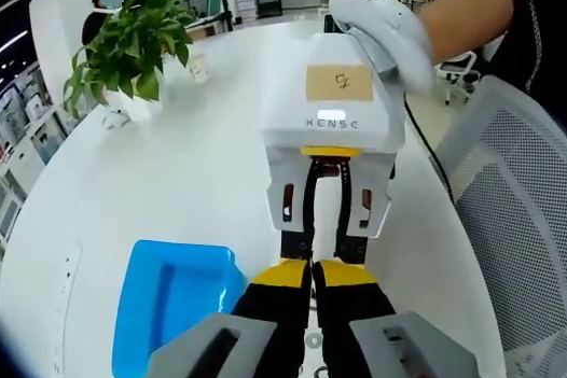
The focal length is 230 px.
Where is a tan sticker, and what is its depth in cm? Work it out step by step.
Position in the image: (330, 81)
Edges: (306, 82), (371, 82)
Size in pixels = 371 − 306 = 65 px
Real size ≈ 2.4 cm
Distance = focal length × real size / size in pixels = 230 × 2.4 / 65 = 8.5 cm
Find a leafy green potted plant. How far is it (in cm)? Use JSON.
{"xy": [136, 73], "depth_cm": 37.0}
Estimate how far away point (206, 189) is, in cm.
30.2
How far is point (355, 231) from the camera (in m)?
0.149
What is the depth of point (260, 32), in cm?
118.6
